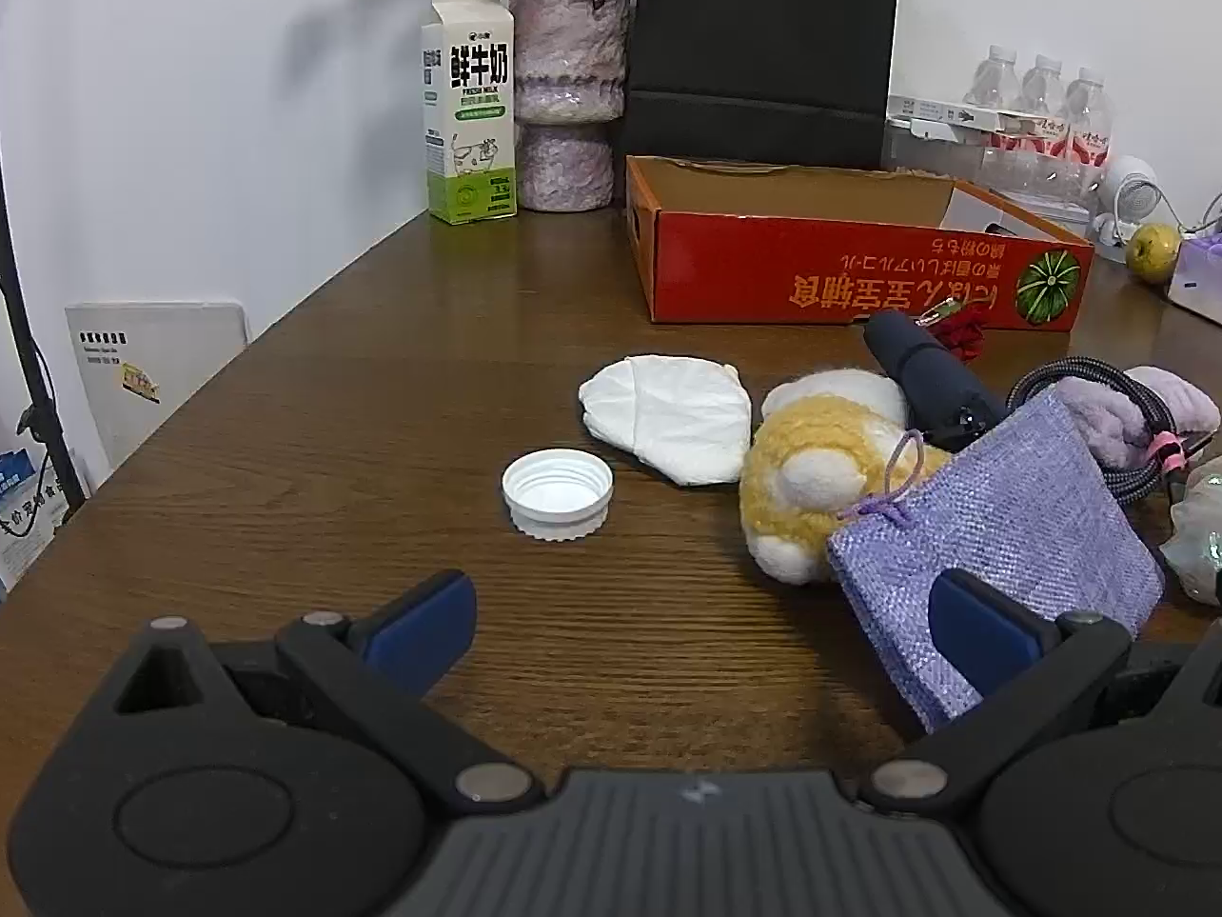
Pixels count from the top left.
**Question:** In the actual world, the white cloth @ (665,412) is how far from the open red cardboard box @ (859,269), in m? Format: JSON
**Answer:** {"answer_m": 0.195}

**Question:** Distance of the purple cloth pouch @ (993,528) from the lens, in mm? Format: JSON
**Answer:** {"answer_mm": 194}

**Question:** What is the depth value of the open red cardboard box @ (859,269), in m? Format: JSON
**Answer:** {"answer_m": 0.441}

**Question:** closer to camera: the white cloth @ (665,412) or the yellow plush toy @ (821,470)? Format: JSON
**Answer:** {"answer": "yellow plush toy"}

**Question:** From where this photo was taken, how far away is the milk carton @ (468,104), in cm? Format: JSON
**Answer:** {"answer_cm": 59.6}

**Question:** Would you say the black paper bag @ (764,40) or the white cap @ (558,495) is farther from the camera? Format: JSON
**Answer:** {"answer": "black paper bag"}

